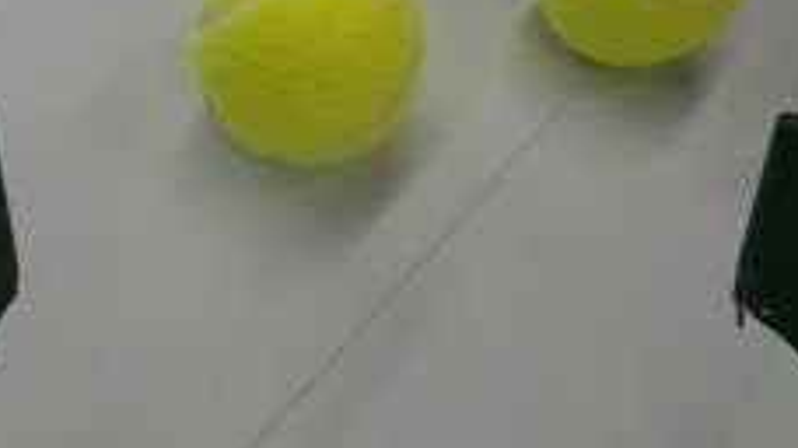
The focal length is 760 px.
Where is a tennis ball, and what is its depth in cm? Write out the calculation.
Location: (306, 40)
Edge pixels: (196, 72), (417, 17)
Apparent size = √((417 - 196)² + (72 - 17)²) = 228 px
Actual size ≈ 6.1 cm
Depth = focal length · actual size / apparent size = 760 · 6.1 / 228 = 20.3 cm
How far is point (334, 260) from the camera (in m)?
0.221
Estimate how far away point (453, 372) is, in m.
0.205
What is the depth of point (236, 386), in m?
0.198
